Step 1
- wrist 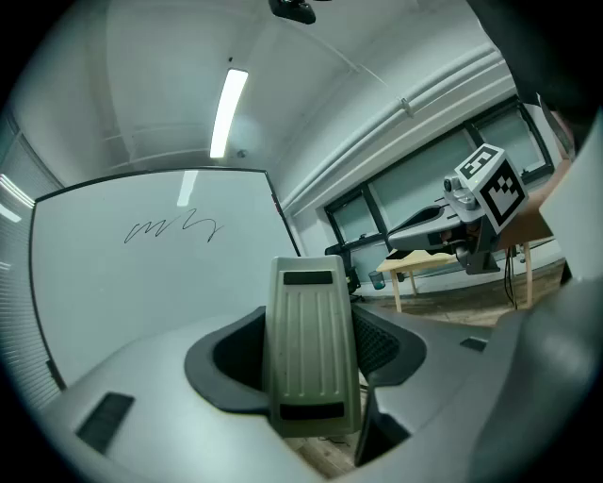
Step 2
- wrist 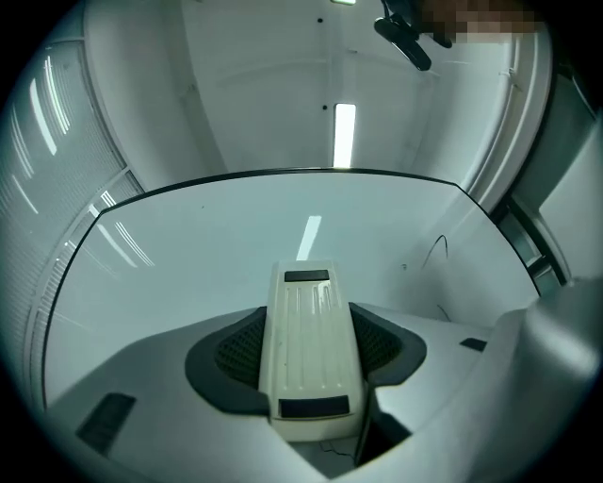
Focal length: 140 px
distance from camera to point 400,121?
About 130.9 cm.

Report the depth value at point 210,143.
About 127.2 cm.

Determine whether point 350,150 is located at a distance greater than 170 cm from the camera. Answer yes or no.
No.

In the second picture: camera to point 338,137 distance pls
About 117.2 cm.

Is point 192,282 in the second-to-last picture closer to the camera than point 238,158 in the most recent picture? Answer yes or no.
Yes.

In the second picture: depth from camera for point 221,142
About 130.6 cm.

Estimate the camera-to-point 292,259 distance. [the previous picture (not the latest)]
About 9.9 cm.

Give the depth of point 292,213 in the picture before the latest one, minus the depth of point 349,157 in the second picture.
194.1 cm.

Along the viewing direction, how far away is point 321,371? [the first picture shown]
About 6.1 cm.

